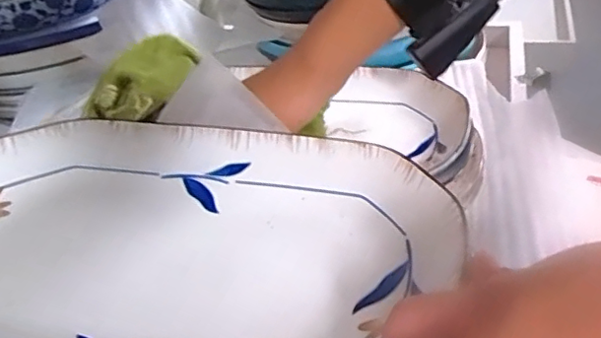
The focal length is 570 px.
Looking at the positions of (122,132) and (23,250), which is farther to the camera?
(122,132)

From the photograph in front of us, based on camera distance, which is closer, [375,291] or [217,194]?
[375,291]

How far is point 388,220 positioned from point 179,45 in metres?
0.303

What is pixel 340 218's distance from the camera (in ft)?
1.007

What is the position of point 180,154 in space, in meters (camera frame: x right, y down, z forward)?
(-0.071, -0.009, 0.359)

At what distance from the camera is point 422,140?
17.43 inches

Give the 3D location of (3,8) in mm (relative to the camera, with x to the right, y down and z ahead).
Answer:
(-317, -174, 664)

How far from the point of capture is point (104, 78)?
49.0 cm

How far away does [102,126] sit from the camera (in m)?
0.382

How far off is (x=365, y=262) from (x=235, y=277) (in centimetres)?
6.7

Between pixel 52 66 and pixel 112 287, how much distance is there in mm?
429

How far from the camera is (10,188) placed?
364 mm

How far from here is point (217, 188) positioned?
1.121ft

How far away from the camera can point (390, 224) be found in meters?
0.292

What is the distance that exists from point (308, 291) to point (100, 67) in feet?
1.588

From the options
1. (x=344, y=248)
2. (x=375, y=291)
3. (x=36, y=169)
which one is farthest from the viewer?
(x=36, y=169)

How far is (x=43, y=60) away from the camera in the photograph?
2.145 feet

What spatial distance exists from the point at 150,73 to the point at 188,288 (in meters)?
0.250

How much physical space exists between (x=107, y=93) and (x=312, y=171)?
237mm

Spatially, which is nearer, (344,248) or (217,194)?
(344,248)

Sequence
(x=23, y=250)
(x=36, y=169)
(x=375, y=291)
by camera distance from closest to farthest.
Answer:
1. (x=375, y=291)
2. (x=23, y=250)
3. (x=36, y=169)

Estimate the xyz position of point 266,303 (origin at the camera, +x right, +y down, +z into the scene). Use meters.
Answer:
(-0.015, 0.065, 0.282)

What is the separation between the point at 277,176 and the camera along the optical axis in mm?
334
